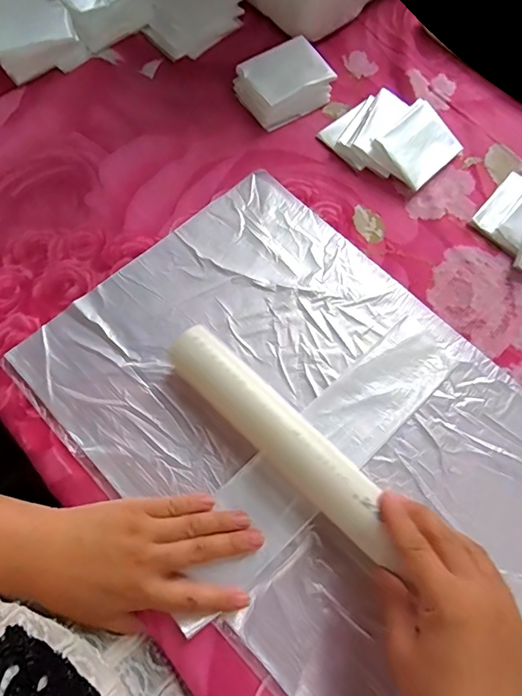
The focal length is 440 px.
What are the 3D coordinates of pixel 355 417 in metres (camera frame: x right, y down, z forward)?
(0.076, 0.056, 0.354)

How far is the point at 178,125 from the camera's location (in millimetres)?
451

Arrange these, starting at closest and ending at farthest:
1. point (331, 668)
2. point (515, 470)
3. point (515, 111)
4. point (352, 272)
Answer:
point (331, 668) → point (515, 470) → point (352, 272) → point (515, 111)

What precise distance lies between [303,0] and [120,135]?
237 millimetres

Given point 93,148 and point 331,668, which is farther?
point 93,148

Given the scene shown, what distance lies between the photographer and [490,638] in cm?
22.9

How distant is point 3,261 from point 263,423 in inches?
10.87

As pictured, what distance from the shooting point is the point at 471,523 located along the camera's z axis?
0.330 metres

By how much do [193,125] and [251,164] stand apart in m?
0.077

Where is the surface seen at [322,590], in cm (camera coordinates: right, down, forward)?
(4.4, 17.2, 31.2)

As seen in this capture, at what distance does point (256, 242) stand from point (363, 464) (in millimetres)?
219

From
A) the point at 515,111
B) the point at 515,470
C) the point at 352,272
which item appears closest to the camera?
the point at 515,470

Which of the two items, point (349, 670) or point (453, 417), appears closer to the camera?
point (349, 670)

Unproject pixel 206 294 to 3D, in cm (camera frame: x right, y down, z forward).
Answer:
(-4.8, -4.7, 38.9)

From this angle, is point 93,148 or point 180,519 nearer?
point 180,519

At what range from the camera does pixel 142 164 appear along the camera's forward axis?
43.8cm

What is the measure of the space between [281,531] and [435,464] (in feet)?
0.433

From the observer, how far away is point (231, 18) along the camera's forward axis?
1.620 feet

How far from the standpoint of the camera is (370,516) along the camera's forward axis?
291 mm

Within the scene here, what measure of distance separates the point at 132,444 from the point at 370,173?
1.124 feet

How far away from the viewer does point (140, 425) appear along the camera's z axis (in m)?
0.347

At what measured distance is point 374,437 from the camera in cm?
34.9

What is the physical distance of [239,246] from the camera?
0.410 m
